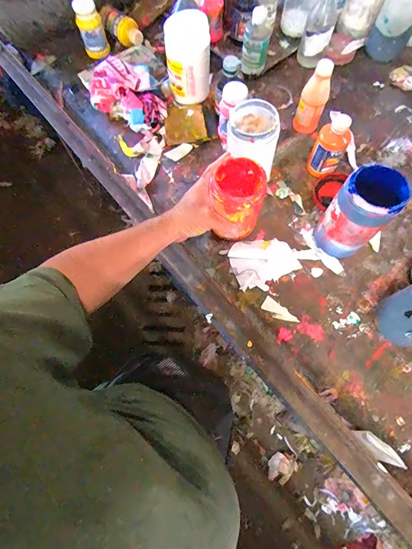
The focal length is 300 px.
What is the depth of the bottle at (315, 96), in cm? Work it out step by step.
Opposite edges: (329, 59), (299, 133)
Physical size: about 17.1 cm
Apparent size = sqrt((329 - 299)^2 + (133 - 59)^2) = 80 px
Depth = focal length * physical size / apparent size = 300 * 17.1 / 80 = 64.1 cm
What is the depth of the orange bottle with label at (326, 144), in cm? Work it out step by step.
Opposite edges: (346, 114), (313, 176)
Physical size: about 14.2 cm
Apparent size = sqrt((346 - 313)^2 + (176 - 114)^2) = 70 px
Depth = focal length * physical size / apparent size = 300 * 14.2 / 70 = 60.9 cm
